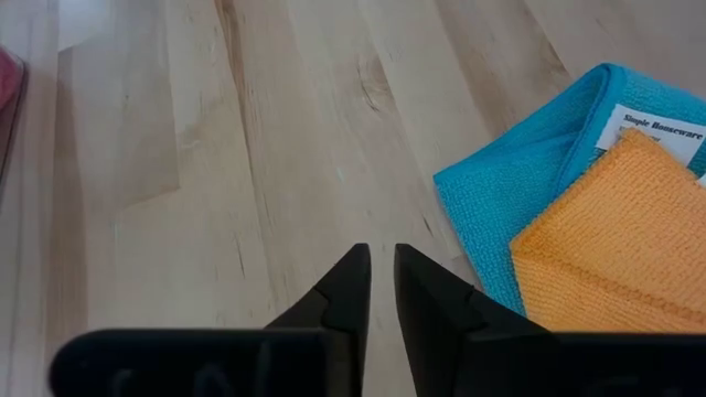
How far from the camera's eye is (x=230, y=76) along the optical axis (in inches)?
9.22

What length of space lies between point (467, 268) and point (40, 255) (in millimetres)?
254

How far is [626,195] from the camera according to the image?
14.6 cm

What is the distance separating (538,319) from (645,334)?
108 mm

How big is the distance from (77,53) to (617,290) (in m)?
0.370

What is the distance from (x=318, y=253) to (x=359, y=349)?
0.121m

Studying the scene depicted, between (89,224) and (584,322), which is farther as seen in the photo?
(89,224)

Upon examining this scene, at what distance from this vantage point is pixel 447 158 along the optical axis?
7.43 inches

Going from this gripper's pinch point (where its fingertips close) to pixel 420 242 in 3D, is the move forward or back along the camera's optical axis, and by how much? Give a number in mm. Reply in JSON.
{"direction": "forward", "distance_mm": 69}

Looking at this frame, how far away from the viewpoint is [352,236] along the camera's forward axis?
18.6 centimetres

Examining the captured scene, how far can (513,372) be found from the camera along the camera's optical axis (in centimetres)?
4.4

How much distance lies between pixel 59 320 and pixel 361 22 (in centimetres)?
25.4

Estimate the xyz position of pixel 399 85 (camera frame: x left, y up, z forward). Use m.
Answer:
(-0.026, 0.068, 0.208)

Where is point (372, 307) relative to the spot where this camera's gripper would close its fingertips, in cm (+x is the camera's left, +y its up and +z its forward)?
(0.2, -3.2, 6.4)

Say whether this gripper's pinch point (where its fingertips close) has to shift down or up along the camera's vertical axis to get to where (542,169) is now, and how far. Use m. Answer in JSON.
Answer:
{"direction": "up", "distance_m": 0.034}

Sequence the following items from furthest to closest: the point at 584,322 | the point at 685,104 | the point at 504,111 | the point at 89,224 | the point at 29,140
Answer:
the point at 29,140 → the point at 89,224 → the point at 504,111 → the point at 685,104 → the point at 584,322

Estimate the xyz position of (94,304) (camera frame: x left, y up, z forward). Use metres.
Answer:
(0.149, -0.059, 0.202)

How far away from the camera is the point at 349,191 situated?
0.635 feet

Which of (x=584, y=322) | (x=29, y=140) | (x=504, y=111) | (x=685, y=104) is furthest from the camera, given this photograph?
(x=29, y=140)

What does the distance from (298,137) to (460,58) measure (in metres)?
0.104

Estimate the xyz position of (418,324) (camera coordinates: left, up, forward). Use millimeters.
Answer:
(-14, -28, 80)

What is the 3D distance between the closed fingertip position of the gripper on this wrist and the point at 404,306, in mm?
19

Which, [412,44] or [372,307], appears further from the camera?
[412,44]

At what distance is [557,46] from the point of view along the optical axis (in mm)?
196

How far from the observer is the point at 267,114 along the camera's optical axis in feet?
0.719

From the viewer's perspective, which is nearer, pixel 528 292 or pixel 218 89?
pixel 528 292

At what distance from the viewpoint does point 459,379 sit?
2.36 inches
